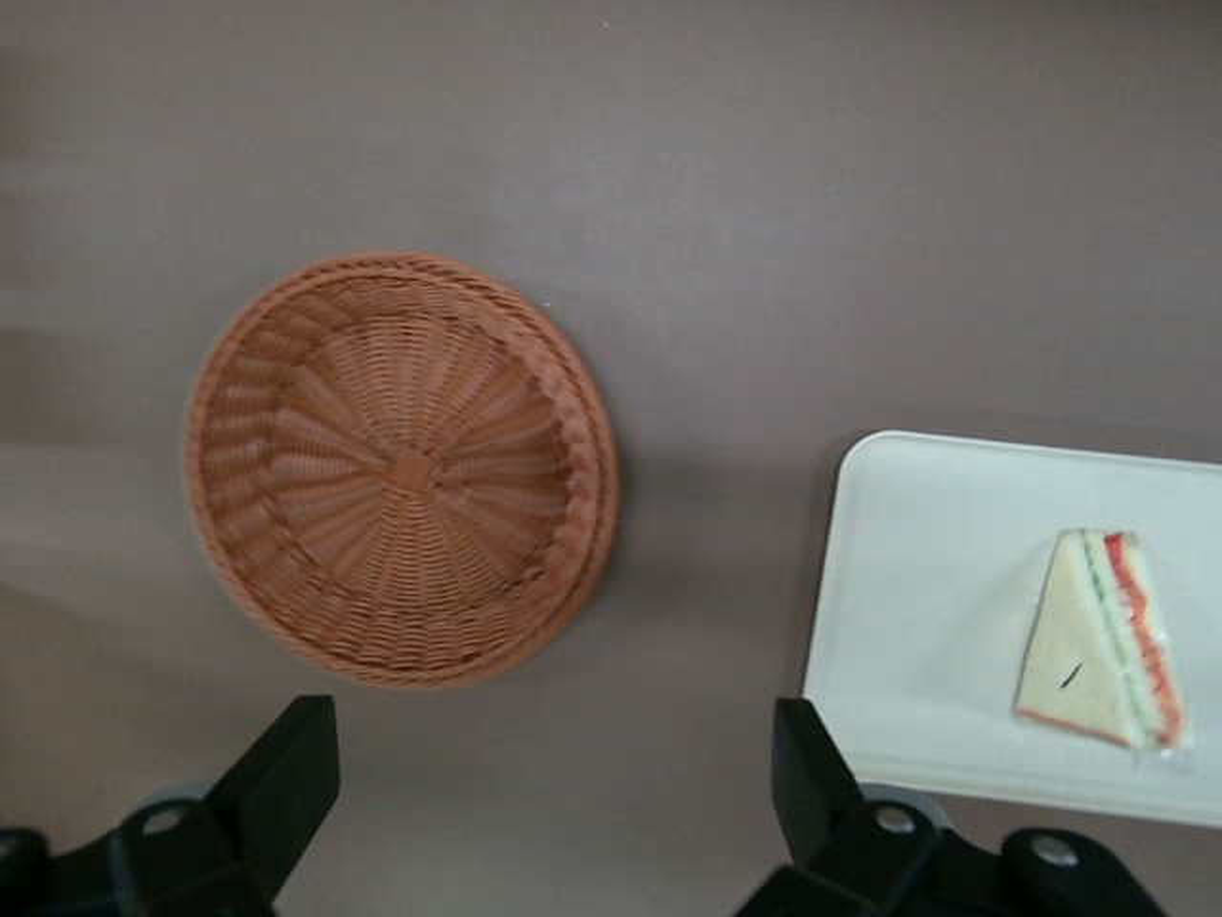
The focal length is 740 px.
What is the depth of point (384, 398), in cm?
51.8
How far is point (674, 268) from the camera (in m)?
0.50
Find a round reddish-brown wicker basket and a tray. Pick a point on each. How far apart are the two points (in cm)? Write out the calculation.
Round reddish-brown wicker basket: pixel (405, 486), depth ≈ 52.8 cm
Tray: pixel (948, 524), depth ≈ 51.9 cm
Gap in the image plane ≈ 38.5 cm
Depth gap = 52.8 - 51.9 = 0.9 cm
Straight-line distance = √(gap in the image plane² + depth gap²) = √(38.5² + 0.9²) = 38.5 cm
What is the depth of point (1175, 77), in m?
0.46
